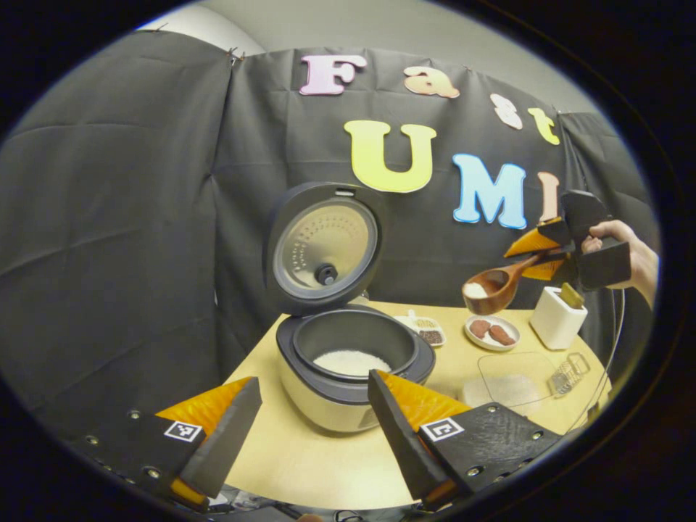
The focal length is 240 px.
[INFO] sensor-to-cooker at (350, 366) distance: 17.0 in
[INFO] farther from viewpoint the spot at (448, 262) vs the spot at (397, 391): the spot at (448, 262)
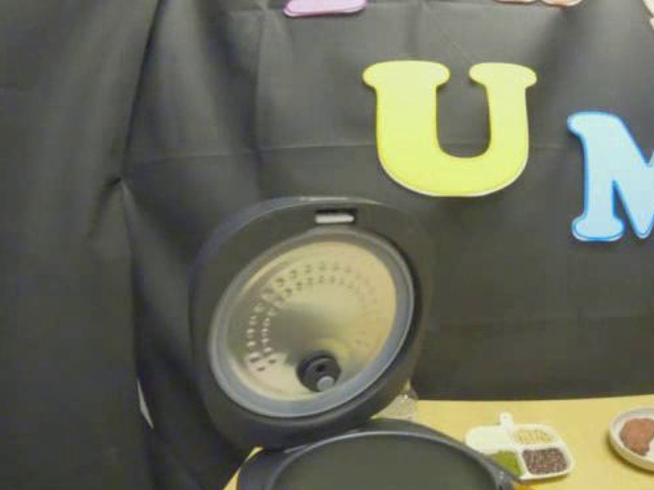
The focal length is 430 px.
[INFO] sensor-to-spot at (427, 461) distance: 15.7 in
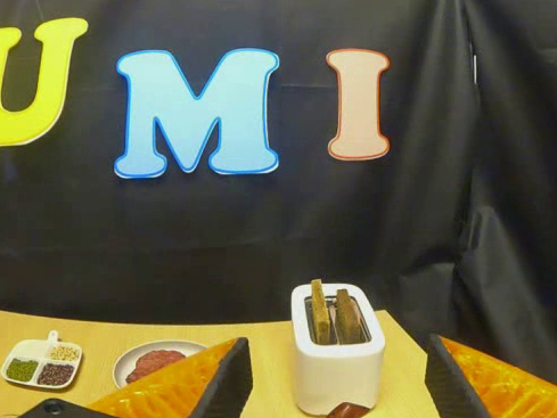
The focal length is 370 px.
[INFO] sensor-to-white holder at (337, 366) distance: 17.0 in
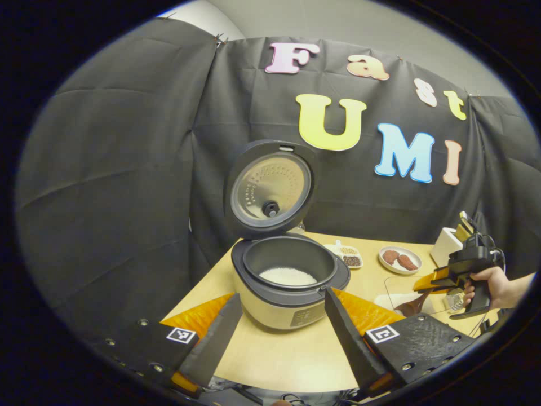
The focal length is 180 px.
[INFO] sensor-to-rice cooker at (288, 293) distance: 11.7 in
